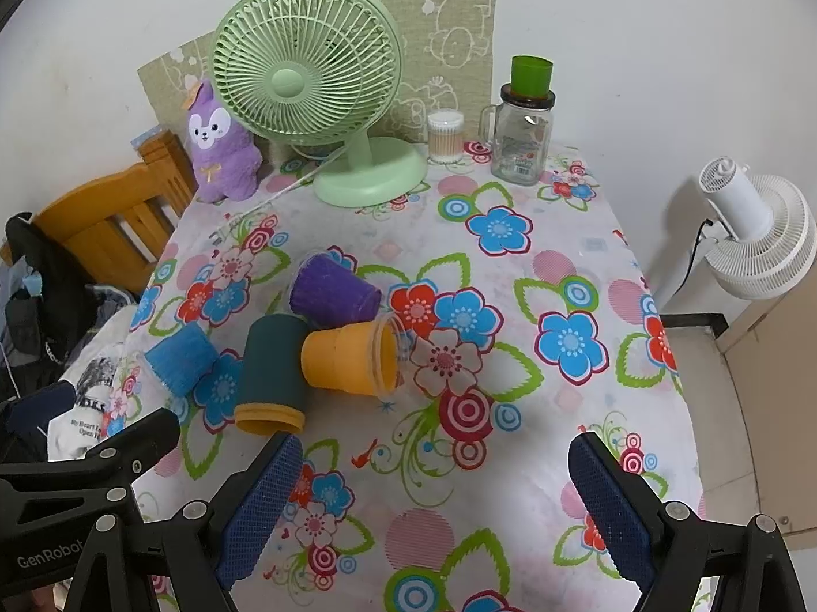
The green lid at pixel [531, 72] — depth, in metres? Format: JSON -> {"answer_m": 0.331}
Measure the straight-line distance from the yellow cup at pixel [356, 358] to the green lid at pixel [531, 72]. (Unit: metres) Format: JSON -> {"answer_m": 0.388}
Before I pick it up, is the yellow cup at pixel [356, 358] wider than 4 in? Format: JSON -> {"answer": false}
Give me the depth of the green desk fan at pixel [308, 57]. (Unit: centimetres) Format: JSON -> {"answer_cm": 23.8}
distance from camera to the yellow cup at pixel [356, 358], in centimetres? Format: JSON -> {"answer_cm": 27.8}
